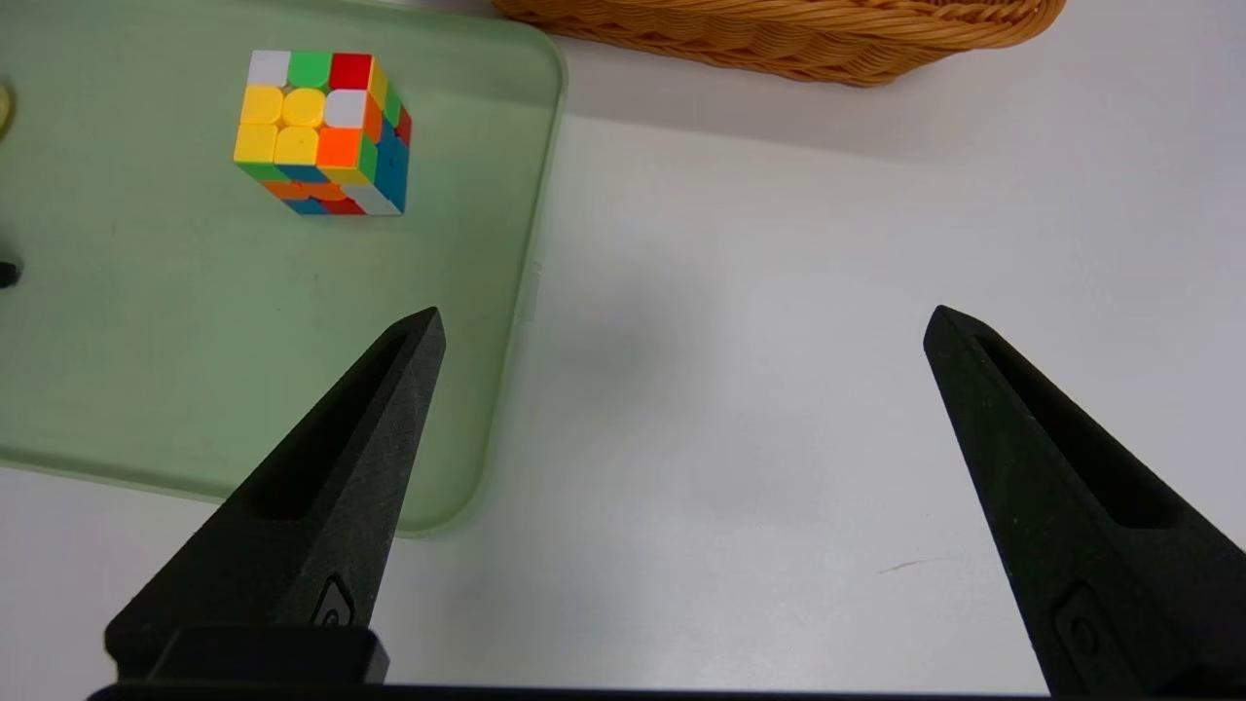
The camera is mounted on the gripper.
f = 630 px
Please work out how wide the puzzle cube is. 7.6 cm.
How far off is the green tray from whoever took this picture? 31.7 cm.
How far does the green tray near 201,303 sit from the puzzle cube near 322,147? 11.4 cm.
How far off is the puzzle cube from whoever took this picture? 27.2 cm.
